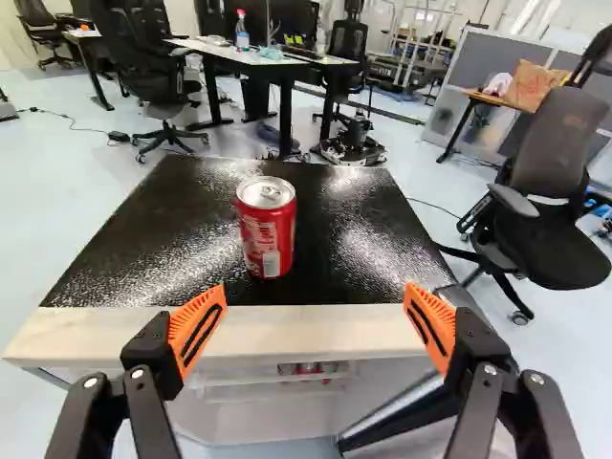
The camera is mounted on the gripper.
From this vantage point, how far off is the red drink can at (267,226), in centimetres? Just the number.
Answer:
21.1
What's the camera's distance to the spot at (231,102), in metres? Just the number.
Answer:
3.304
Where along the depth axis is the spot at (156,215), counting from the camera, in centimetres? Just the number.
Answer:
31.6
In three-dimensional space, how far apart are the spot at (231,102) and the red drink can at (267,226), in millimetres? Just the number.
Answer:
3848
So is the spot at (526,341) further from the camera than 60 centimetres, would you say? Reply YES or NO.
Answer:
YES
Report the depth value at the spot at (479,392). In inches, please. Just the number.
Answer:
3.7
